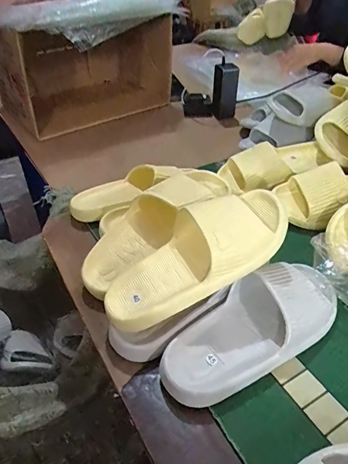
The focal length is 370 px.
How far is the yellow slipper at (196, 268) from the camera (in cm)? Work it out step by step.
Opposite edges: (103, 303), (281, 204)
Physical span across the view ≈ 24.6 cm
Span in pixels = √((281 - 103)² + (303 - 204)²) = 204 px
Distance = focal length × physical span / span in pixels = 370 × 24.6 / 204 = 44.6 cm
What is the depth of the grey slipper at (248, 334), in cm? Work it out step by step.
Opposite edges: (162, 383), (328, 281)
Physical span across the view ≈ 23.1 cm
Span in pixels = √((328 - 162)² + (383 - 281)²) = 195 px
Distance = focal length × physical span / span in pixels = 370 × 23.1 / 195 = 43.8 cm
